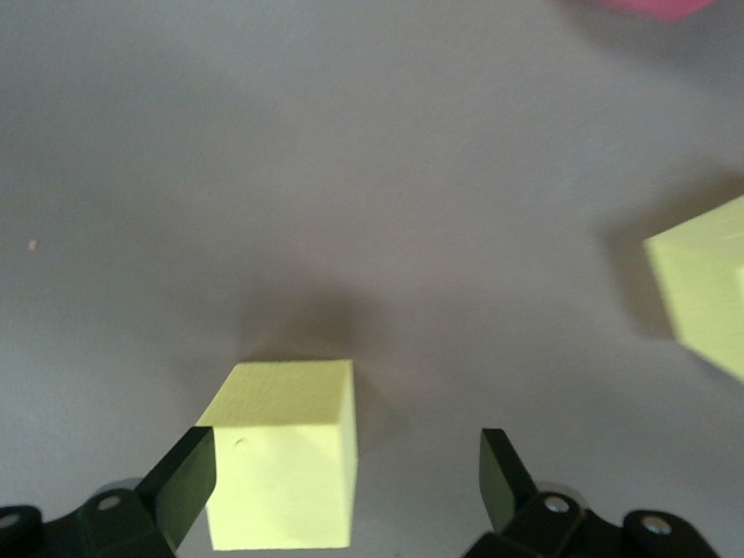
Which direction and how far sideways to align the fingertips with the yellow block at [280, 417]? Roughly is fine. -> Approximately 1 inch left.
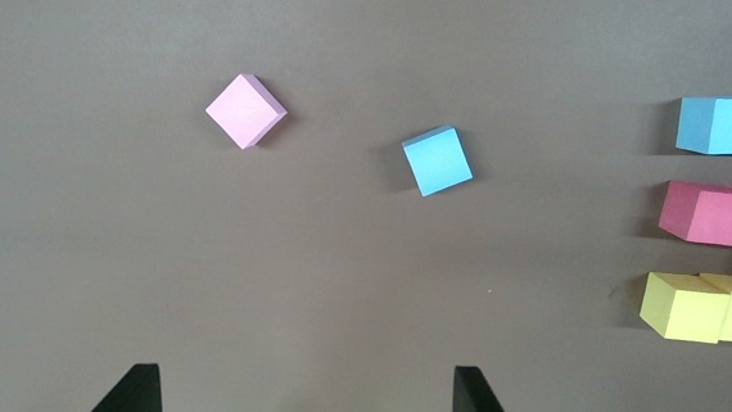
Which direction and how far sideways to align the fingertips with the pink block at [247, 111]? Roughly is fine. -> Approximately 4 inches left.
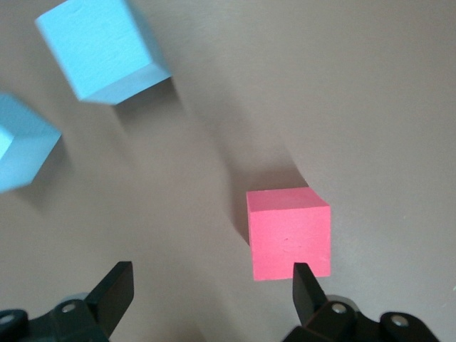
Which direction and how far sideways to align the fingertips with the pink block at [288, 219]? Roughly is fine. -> Approximately 2 inches right.
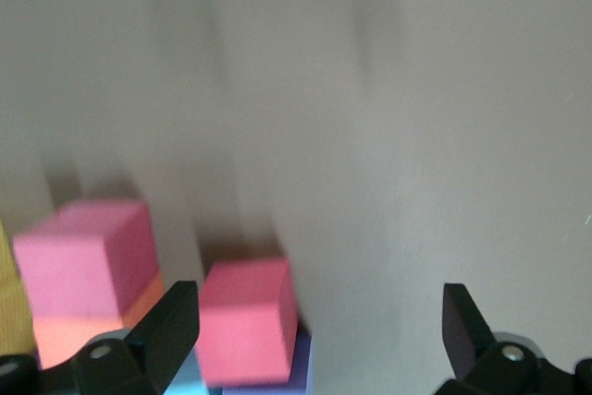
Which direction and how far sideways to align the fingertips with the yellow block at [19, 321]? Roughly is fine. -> Approximately 10 inches left.
